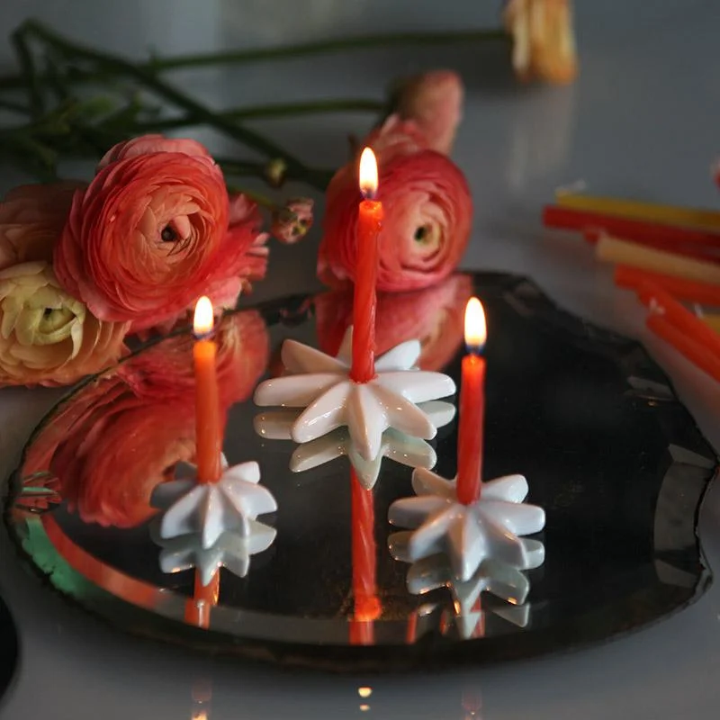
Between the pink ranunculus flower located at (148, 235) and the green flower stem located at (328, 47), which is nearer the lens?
That would be the pink ranunculus flower.
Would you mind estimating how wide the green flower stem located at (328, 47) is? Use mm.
I'd say 5 mm.
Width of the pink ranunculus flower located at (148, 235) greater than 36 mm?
Yes.
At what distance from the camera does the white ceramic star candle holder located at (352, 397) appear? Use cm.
The camera is 50.4 cm from the white ceramic star candle holder located at (352, 397).
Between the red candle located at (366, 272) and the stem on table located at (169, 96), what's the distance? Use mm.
Roughly 197 mm in a straight line.
